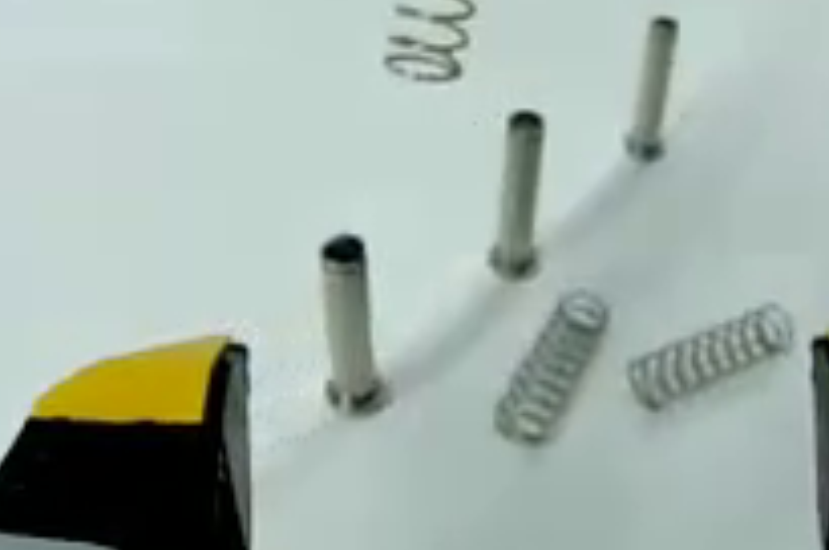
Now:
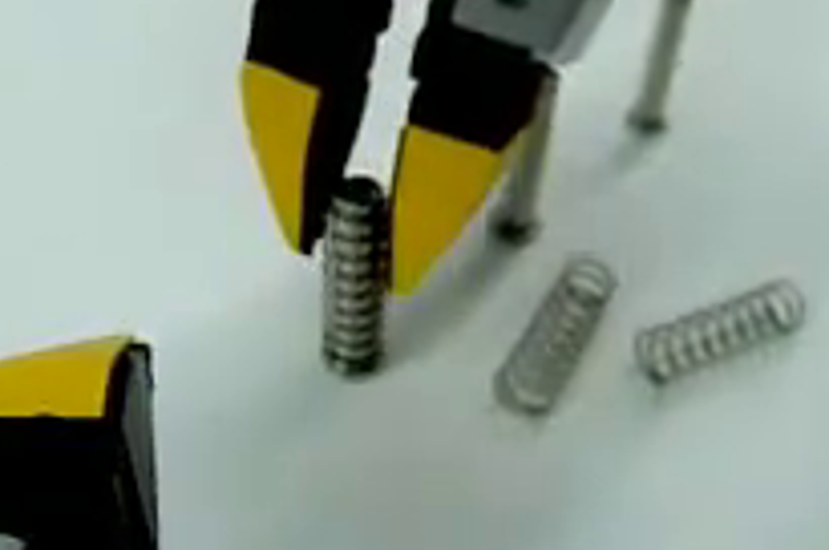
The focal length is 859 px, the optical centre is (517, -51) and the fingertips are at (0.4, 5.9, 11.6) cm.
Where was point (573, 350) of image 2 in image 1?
[568, 379]
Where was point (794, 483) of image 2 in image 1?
[780, 501]
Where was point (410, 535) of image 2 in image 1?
out of view
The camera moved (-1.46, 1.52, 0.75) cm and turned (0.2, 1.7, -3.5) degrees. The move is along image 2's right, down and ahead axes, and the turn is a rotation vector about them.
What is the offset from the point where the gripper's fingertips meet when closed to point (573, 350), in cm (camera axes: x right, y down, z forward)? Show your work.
Same point in image 1: (568, 379)
Lens distortion: significant, but it mostly cancels in the depth
With the camera's turn undone = (568, 379) rotated by (-0.2, -1.7, 3.5) degrees = (516, 384)
Parallax in x = 516 - 573 = -57 px
Pixels from centre = 516 - 517 = -1 px
Depth = (focal length * move right - pixels from centre * move ahead) / parallax = (859 * (-1.46) - (-1) * 0.75) / (-57) = (-1254.14 - (-0.75)) / (-57) = -1253.39 / (-57) = 22.0 cm
Right of the camera ≈ 1.5 cm
Down from the camera ≈ 11.2 cm
From the fingertips = (right, down, depth) - fingertips = (1.5, 11.2, 22.0) - (0.4, 5.9, 11.6) = (1.1, 5.3, 10.4) cm
Between the fingers? no
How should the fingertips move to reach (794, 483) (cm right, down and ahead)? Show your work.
Same point in image 1: (780, 501)
Lens distortion: significant, but it mostly cancels in the depth
With the camera's turn undone = (780, 501) rotated by (-0.2, -1.7, 3.5) degrees = (719, 515)
Parallax in x = 719 - 794 = -75 px
Pixels from centre = 719 - 517 = 202 px
Depth = (focal length * move right - pixels from centre * move ahead) / parallax = (859 * (-1.46) - 202 * 0.75) / (-75) = (-1254.14 - 151.5) / (-75) = -1405.64 / (-75) = 18.7 cm
Right of the camera ≈ 7.3 cm
Down from the camera ≈ 14.1 cm
From the fingertips = (right, down, depth) - fingertips = (7.3, 14.1, 18.7) - (0.4, 5.9, 11.6) = (6.9, 8.2, 7.1) cm
Between the fingers? no
